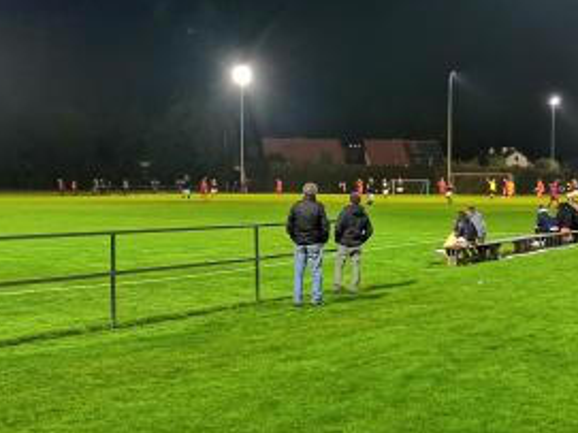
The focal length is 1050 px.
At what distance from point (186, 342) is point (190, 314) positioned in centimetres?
245

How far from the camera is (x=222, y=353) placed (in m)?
10.8

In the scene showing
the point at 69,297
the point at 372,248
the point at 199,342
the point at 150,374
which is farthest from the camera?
the point at 372,248

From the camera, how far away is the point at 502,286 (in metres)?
16.5

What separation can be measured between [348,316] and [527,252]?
34.8 feet

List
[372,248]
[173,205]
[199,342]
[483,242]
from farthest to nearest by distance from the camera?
[173,205]
[372,248]
[483,242]
[199,342]

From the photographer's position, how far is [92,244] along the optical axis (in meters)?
28.2

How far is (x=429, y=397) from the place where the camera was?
8.39m

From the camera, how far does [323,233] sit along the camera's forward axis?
14.8 meters

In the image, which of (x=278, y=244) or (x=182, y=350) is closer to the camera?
(x=182, y=350)

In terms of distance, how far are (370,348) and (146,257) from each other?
1359 centimetres

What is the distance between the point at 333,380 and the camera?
9194mm

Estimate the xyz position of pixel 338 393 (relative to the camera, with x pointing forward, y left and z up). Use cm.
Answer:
(864, -41, -146)

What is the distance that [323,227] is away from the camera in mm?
14908

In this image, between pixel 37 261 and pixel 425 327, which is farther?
pixel 37 261

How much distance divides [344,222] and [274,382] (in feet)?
23.9

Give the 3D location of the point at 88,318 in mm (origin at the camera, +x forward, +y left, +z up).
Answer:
(13915, 2600, -1332)

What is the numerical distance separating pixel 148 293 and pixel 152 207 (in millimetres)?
40072

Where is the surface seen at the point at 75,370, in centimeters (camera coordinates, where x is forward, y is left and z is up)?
(993, 197, -142)

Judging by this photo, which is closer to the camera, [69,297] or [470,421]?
[470,421]

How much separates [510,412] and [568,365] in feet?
6.92

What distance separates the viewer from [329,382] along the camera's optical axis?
910cm

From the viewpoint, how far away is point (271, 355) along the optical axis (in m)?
10.6
